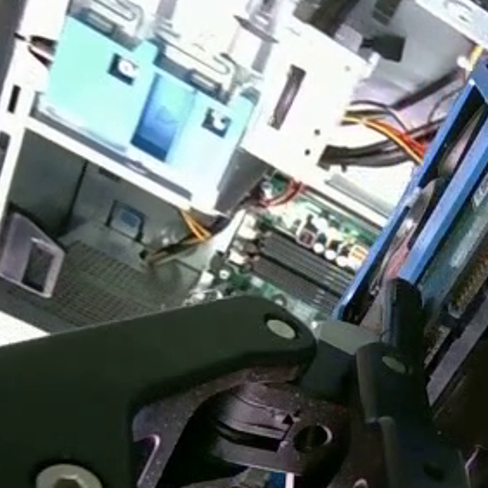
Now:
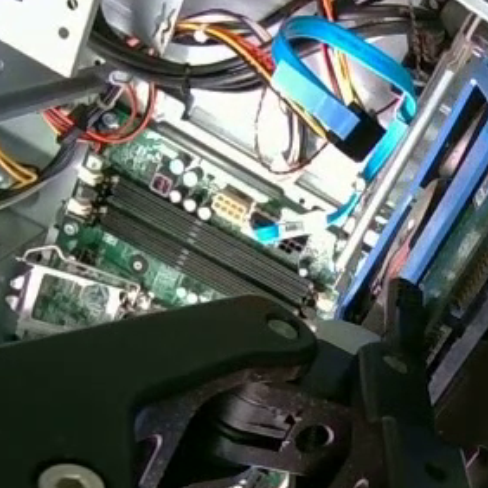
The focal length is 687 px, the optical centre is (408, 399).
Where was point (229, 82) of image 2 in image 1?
[381, 159]
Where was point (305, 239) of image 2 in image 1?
hidden
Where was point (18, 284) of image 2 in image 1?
hidden
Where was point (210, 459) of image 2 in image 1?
on the gripper
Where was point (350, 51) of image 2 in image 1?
out of view
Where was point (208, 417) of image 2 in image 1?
on the gripper
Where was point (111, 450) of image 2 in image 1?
on the gripper
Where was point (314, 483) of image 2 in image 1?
on the gripper
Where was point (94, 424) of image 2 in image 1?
on the gripper
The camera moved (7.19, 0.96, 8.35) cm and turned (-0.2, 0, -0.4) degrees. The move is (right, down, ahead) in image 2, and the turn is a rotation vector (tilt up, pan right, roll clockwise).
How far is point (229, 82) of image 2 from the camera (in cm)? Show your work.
In image 1: (381, 159)
Lens distortion: small
Corrected for the turn = (381, 159) rotated by (0.2, 0, 0.4) degrees = (383, 156)
Disparity in x = 383 − 229 = 154 px
Pixels from centre = 383 − 408 = -25 px
Depth = (focal length × move right − pixels from centre × move ahead) ÷ disparity = (687 × 7.19 − (-25) × 8.35) ÷ 154 = (4939.53 − (-208.75)) ÷ 154 = 5148.28 ÷ 154 = 33.4 cm
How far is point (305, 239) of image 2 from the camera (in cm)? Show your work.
In image 1: hidden, so can't triangulate
Depth by eye ≈ 41.1 cm
